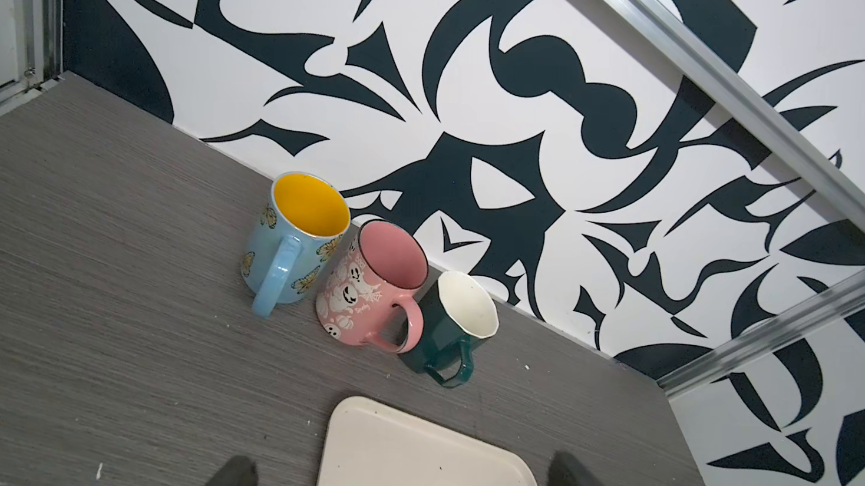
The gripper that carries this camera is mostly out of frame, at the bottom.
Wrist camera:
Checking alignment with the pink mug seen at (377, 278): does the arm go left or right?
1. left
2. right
1
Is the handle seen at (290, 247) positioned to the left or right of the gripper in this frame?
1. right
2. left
2
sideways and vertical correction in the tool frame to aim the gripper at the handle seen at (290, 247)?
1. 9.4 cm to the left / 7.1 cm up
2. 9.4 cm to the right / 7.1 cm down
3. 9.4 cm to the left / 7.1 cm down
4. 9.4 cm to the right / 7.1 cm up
3
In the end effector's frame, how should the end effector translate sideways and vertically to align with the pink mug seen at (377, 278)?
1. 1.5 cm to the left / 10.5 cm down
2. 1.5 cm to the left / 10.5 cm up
1
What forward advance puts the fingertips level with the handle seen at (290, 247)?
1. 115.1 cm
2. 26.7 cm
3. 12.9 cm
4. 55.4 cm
2
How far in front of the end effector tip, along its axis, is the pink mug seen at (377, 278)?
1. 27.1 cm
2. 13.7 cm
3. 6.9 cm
1
